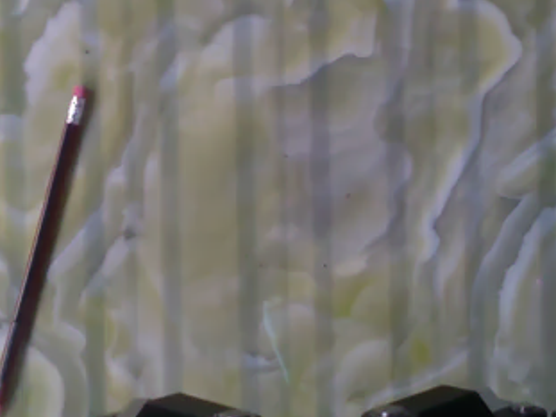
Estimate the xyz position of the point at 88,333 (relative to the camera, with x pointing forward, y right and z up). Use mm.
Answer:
(431, -98, -65)

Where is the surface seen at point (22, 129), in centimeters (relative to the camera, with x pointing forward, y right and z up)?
(42.8, -13.2, 4.1)

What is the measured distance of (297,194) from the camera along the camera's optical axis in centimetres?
42.3

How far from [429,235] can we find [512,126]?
2.84 inches

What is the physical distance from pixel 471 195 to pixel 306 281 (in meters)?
0.098

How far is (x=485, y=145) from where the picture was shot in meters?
0.418

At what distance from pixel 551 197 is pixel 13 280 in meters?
0.284

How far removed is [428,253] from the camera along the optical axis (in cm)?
42.2

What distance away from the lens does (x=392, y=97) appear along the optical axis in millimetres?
419

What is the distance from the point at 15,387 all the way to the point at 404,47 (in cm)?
26.9

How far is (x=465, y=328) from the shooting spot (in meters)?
0.423

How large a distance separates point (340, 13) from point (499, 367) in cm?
20.4

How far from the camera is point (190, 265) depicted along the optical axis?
42.8 cm

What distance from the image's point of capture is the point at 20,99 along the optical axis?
427 millimetres

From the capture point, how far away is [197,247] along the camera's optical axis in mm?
427

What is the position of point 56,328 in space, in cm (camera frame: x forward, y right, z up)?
(43.2, -11.5, -6.2)

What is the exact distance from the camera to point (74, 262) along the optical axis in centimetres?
43.0

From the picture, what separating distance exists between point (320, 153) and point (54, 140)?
0.455 ft
